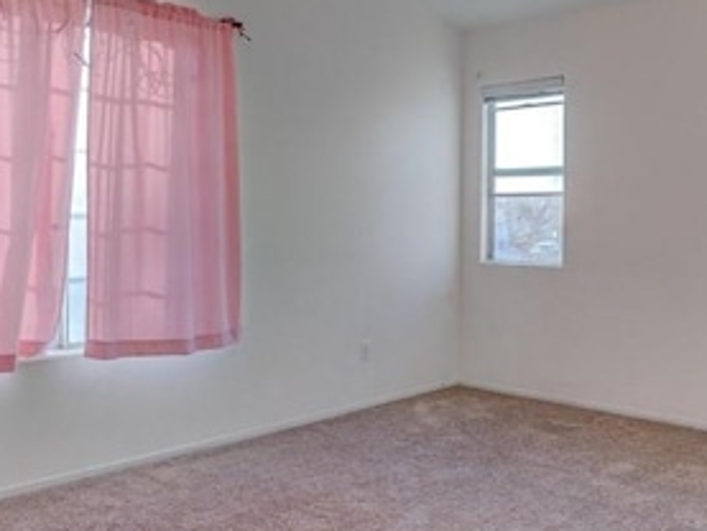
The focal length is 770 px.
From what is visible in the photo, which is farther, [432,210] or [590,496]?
[432,210]

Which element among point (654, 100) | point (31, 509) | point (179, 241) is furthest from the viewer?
point (654, 100)

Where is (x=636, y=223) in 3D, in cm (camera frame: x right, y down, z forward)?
(172, -26, 488)

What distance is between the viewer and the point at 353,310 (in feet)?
16.0

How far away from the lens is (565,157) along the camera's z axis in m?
5.17

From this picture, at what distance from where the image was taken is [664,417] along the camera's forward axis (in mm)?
4816

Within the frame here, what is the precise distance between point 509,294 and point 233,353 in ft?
7.17

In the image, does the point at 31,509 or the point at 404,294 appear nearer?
the point at 31,509

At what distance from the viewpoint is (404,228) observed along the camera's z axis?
521 cm

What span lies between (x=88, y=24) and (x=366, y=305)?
2430mm

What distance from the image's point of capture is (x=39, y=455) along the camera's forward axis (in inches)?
134

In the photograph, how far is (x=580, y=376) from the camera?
5.16 m

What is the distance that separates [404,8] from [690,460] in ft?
10.5

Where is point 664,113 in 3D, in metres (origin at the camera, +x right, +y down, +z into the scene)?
(1.84, -0.91, 4.74)

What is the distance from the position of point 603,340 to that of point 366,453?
1861 millimetres

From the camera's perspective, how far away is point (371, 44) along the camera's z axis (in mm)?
4891

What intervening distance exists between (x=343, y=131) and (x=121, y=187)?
1.66m

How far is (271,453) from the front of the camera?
4.04 meters

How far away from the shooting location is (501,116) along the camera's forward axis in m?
5.55

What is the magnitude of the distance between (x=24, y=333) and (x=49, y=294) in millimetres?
197

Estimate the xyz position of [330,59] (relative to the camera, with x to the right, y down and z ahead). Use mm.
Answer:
(-155, -1248, 4634)

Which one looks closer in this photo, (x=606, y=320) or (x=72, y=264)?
(x=72, y=264)

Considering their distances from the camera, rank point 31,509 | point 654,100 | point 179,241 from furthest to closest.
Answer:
1. point 654,100
2. point 179,241
3. point 31,509
